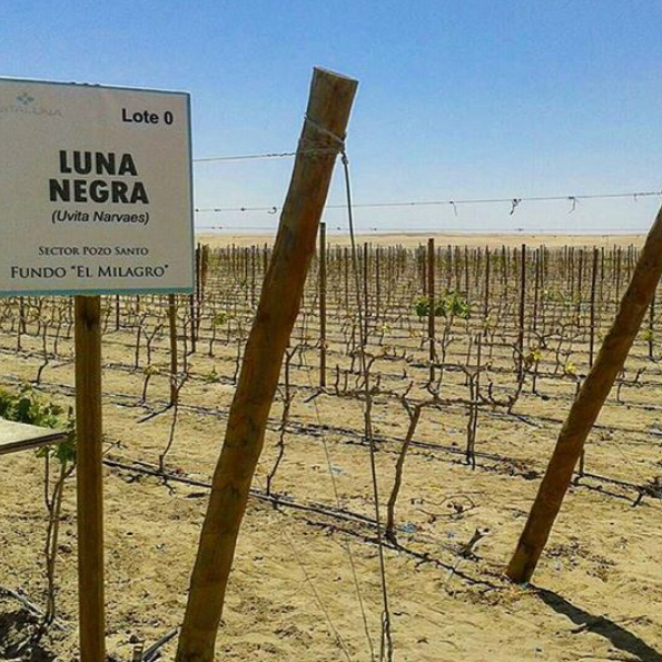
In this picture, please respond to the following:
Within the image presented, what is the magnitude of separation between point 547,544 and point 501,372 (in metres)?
5.55

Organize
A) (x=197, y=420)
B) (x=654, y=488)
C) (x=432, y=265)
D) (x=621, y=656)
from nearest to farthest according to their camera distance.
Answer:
(x=621, y=656) < (x=654, y=488) < (x=197, y=420) < (x=432, y=265)

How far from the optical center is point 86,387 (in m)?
2.28

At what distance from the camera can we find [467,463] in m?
6.11

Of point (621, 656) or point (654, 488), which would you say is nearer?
point (621, 656)

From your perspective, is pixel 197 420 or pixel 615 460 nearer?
pixel 615 460

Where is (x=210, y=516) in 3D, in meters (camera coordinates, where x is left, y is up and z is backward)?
(0.33, -0.51, -2.30)

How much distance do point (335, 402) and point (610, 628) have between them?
4.82 meters

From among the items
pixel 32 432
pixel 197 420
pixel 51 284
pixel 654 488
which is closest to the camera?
pixel 51 284

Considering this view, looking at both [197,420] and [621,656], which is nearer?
[621,656]

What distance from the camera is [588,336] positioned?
13.5 metres

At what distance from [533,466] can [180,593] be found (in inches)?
121

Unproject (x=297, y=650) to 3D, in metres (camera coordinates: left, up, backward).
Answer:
(0.14, -1.33, -3.48)

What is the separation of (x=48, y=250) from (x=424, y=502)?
3.69 m

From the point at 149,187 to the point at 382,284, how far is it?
23.5 metres

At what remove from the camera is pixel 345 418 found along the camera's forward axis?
7551mm

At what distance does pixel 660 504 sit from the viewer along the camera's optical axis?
5263 mm

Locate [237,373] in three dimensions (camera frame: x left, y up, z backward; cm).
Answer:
(104, -47, -933)

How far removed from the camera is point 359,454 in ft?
21.0

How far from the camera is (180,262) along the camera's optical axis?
226cm

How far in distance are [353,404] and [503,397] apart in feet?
5.11

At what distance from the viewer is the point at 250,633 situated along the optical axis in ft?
11.8

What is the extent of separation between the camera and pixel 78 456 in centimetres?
233
